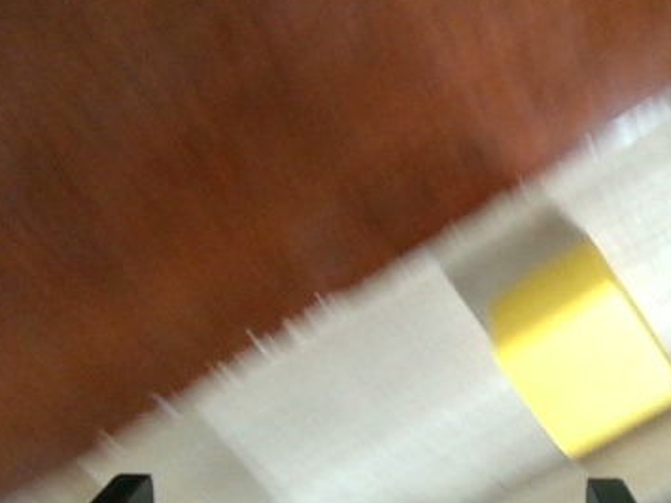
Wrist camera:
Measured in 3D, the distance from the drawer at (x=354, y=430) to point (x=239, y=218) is 163 mm.
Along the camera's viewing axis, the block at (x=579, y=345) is 263 mm out.
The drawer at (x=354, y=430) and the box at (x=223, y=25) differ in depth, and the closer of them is the box.
